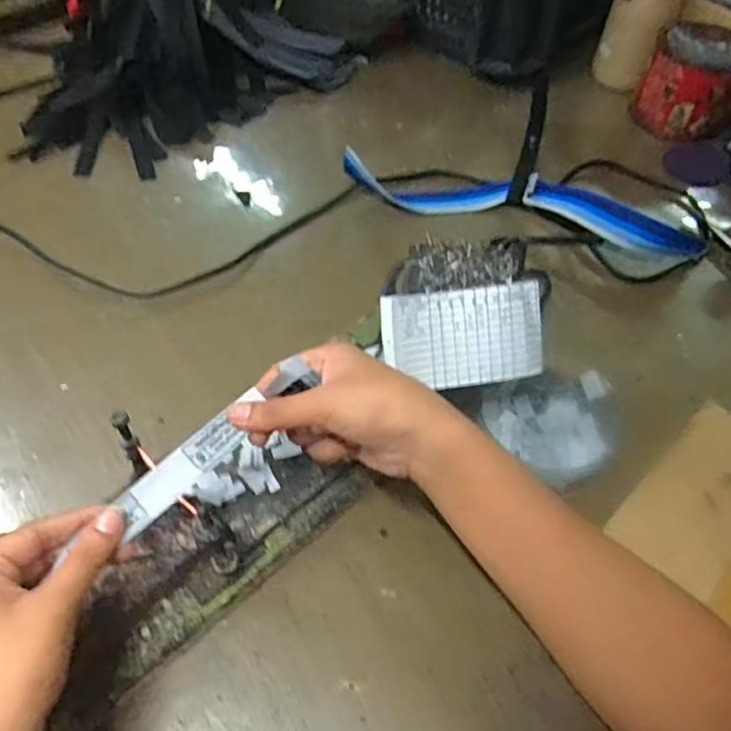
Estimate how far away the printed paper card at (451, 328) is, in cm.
39.2
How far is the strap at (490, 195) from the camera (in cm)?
59.3
